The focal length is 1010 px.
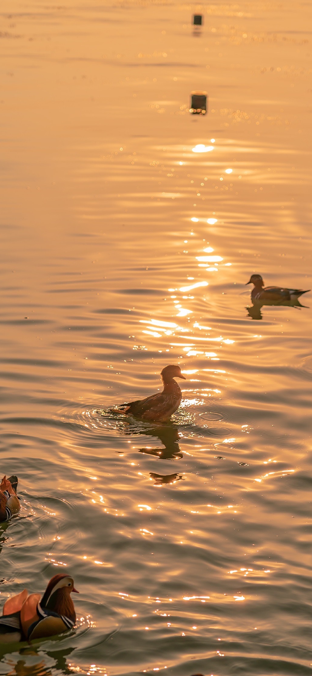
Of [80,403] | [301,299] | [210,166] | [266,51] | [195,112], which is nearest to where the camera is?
[80,403]

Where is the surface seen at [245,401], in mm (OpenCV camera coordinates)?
(1193, 850, 13461)

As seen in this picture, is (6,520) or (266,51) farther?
(266,51)

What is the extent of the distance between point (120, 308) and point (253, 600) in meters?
8.20

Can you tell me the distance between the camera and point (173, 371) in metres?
12.9

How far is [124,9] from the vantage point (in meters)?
56.9

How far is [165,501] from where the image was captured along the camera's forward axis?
36.0 feet

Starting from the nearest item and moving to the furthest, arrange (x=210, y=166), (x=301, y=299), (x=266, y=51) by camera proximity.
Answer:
(x=301, y=299)
(x=210, y=166)
(x=266, y=51)

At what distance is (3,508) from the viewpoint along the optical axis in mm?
10021

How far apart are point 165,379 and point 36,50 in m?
30.7

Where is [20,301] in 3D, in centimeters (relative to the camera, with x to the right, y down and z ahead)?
(-225, -61, 1677)

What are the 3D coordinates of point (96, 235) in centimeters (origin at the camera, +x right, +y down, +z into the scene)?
(-118, -204, 2013)

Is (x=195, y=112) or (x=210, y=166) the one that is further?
(x=195, y=112)

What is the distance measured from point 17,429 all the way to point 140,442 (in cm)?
153

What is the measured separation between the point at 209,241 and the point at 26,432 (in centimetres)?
881

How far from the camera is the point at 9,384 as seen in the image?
13826 mm

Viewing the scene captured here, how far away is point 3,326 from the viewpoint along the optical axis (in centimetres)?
1584

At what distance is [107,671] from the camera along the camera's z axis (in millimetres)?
8071

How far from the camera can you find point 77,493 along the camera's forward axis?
10.9 meters

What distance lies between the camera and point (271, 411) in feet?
43.6

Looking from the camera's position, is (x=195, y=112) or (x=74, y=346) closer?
(x=74, y=346)

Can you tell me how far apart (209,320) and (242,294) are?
4.48ft

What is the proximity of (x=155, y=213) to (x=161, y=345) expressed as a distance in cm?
741
